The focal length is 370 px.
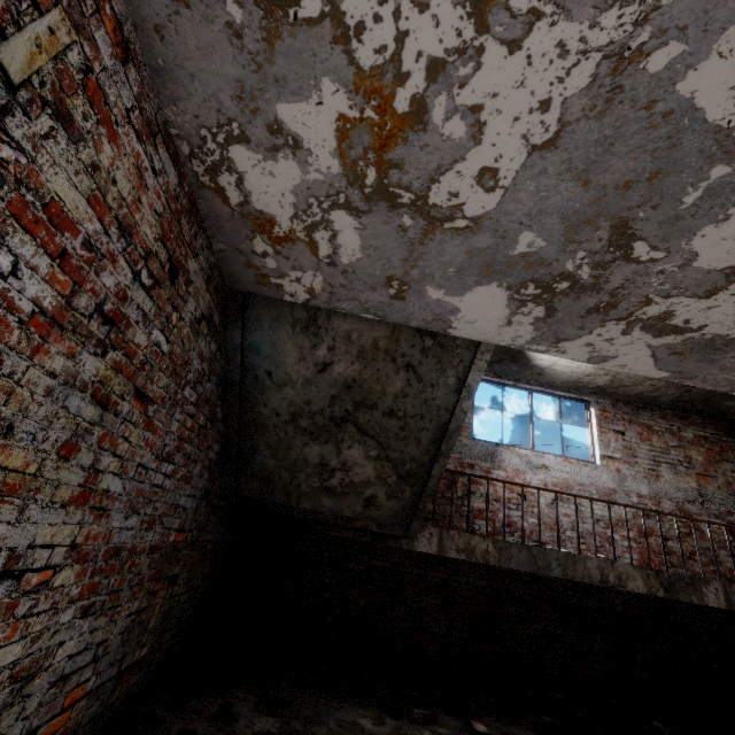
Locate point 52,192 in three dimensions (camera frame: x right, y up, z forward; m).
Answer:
(-1.15, 0.64, 1.35)

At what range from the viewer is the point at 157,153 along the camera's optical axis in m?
1.89

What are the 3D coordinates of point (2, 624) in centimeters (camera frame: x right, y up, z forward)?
(-151, -106, 152)

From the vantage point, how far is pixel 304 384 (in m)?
3.70

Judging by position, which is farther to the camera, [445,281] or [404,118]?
[445,281]

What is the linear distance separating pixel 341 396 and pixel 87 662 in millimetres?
2554

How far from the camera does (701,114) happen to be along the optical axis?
1499mm

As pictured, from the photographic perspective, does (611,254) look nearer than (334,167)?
No

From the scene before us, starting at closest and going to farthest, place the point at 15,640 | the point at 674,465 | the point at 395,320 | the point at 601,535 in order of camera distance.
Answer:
the point at 15,640 < the point at 395,320 < the point at 601,535 < the point at 674,465

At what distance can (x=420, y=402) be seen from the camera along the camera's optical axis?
12.2 ft

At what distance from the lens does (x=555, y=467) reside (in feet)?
23.1

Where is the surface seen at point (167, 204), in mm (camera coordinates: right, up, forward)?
(-1125, 912, 2062)

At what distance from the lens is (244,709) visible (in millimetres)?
3174

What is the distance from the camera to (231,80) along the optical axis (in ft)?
5.53

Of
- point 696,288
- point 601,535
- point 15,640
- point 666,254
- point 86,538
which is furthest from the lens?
point 601,535

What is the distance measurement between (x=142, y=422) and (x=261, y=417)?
169 centimetres

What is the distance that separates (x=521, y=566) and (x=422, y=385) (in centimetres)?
304

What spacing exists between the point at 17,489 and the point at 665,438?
9.78 meters

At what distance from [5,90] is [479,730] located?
5216 millimetres

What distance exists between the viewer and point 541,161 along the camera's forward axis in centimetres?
177

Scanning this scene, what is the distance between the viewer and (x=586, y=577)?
4.80 meters

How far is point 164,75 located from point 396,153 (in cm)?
114

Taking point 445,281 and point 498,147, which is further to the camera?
point 445,281
